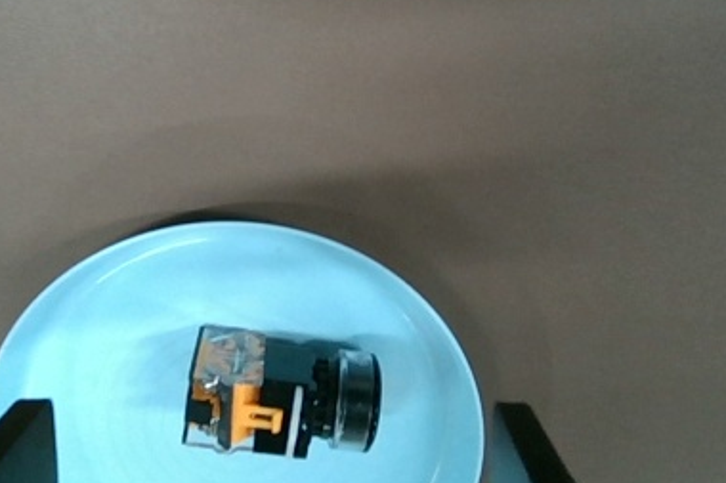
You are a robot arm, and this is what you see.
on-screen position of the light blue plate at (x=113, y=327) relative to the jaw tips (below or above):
Above.
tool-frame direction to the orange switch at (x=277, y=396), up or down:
Down.
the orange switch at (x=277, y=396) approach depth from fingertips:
3 inches.
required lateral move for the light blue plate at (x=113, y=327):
Left.
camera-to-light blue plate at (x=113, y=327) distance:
11 inches.
